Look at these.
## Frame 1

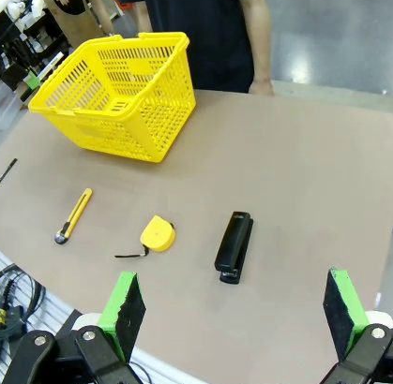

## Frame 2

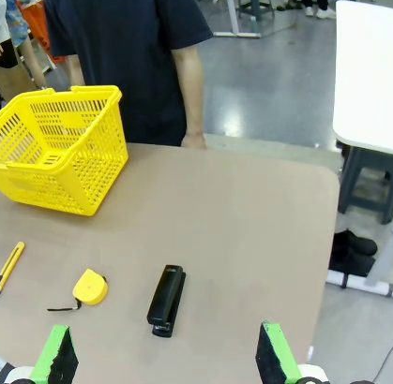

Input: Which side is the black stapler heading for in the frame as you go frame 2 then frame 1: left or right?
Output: right
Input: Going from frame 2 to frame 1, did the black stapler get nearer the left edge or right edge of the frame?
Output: right edge
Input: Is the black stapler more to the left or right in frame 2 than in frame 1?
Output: left
